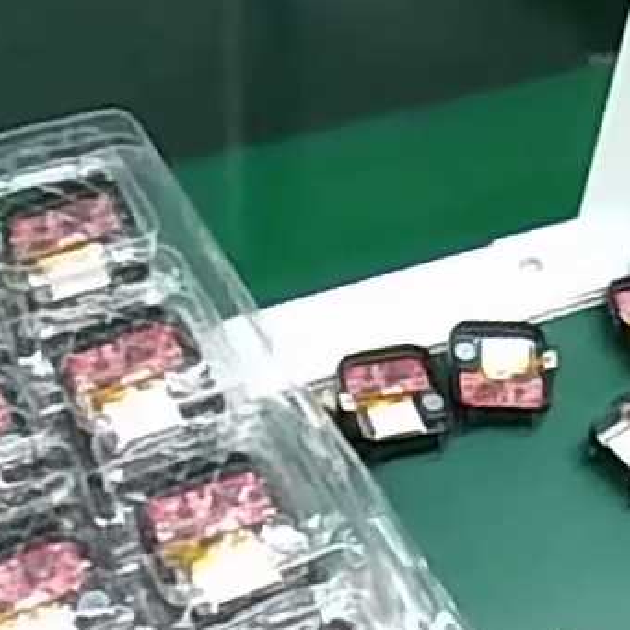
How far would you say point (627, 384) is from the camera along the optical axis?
46.2cm

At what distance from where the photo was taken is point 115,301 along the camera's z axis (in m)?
0.361

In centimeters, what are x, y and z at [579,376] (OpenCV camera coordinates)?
(9.7, 2.3, 46.3)

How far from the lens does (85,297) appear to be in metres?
0.366

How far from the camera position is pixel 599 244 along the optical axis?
50.3 centimetres

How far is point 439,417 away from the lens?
0.450 metres

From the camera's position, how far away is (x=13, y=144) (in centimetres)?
38.5

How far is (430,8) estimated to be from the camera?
150.9cm

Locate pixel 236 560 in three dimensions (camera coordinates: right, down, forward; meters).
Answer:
(-0.019, 0.060, 0.307)

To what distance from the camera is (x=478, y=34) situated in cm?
149.6

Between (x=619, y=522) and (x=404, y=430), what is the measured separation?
0.082 meters

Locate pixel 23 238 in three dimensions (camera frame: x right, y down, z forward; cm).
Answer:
(-8.5, -2.1, 37.9)

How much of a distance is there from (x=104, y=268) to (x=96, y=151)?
0.037 m

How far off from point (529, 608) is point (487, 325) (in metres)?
0.115

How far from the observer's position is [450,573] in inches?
16.50
